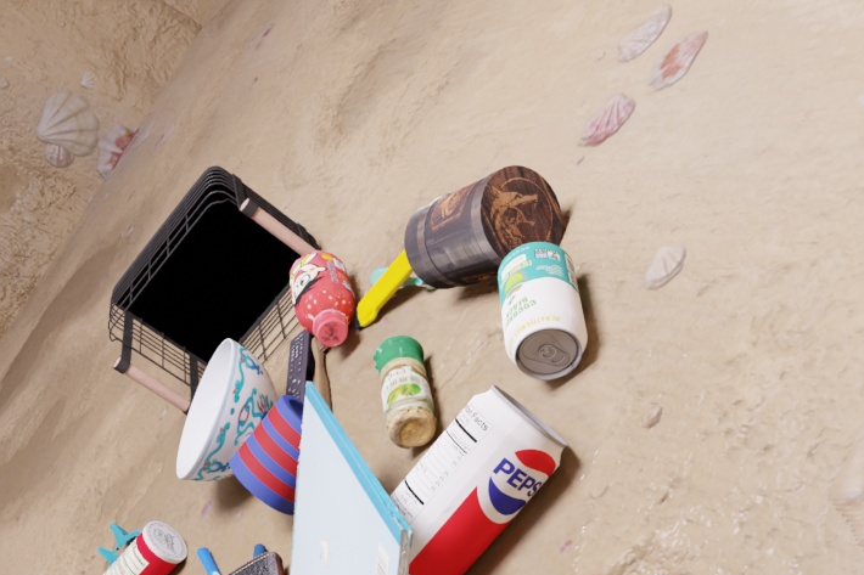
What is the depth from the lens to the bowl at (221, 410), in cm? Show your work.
Edges: (248, 351), (179, 479)
Real size parallel to the image plane ≈ 14.3 cm
Size in the image = √((248 - 179)² + (479 - 351)²) = 145 px
Focal length ≈ 1120 px
Depth = focal length × real size / size in the image = 1120 × 14.3 / 145 = 110.5 cm
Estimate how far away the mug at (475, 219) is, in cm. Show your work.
Edges: (409, 265), (556, 195)
Real size parallel to the image plane ≈ 13.1 cm
Size in the image = √((556 - 409)² + (265 - 195)²) = 163 px
Depth = focal length × real size / size in the image = 1120 × 13.1 / 163 = 90.0 cm
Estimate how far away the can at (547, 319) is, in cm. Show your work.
Edges: (528, 242), (553, 380)
Real size parallel to the image plane ≈ 9.8 cm
Size in the image = √((553 - 528)² + (380 - 242)²) = 140 px
Depth = focal length × real size / size in the image = 1120 × 9.8 / 140 = 78.4 cm
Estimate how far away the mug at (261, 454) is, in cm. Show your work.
Edges: (288, 393), (277, 511)
Real size parallel to the image plane ≈ 10.5 cm
Size in the image = √((288 - 277)² + (511 - 393)²) = 119 px
Depth = focal length × real size / size in the image = 1120 × 10.5 / 119 = 98.8 cm
